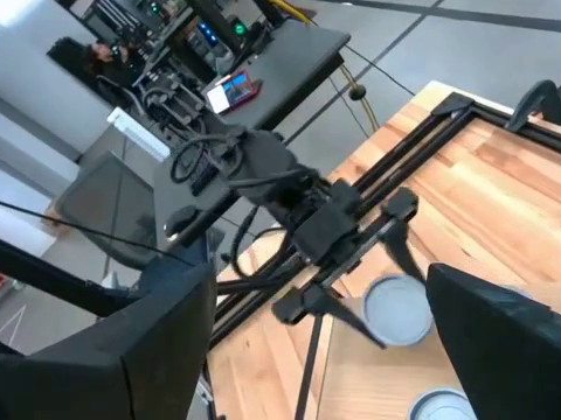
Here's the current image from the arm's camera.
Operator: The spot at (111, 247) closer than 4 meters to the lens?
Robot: Yes
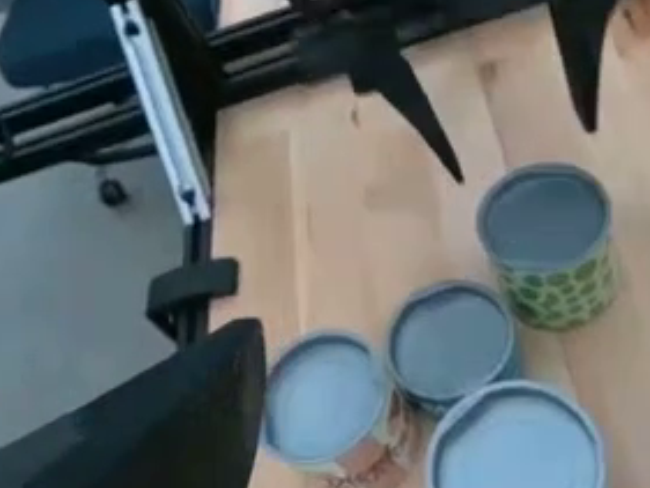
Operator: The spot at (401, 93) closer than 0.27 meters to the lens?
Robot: No
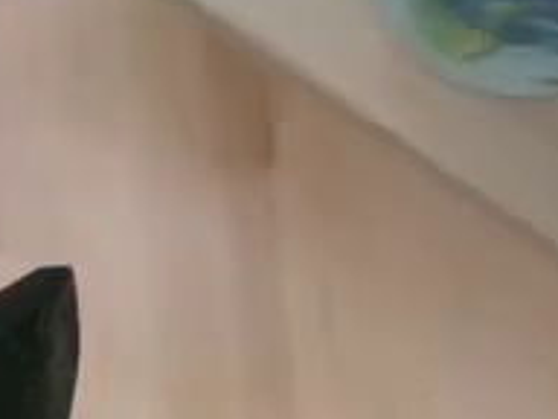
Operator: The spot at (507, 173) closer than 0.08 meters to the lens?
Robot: No
